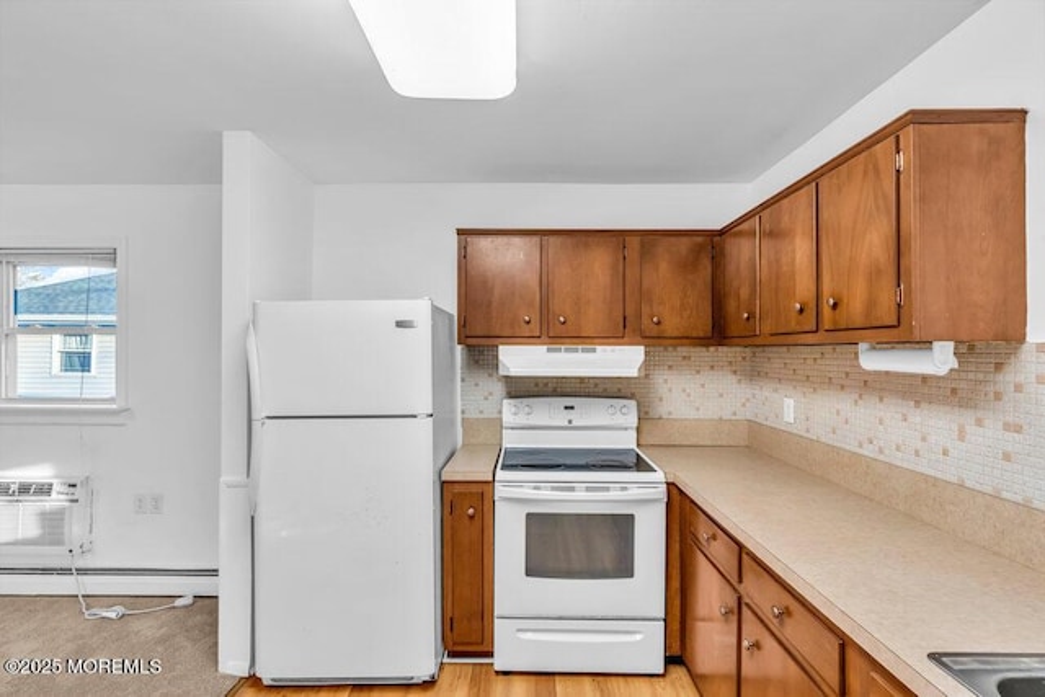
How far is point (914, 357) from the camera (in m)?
1.486
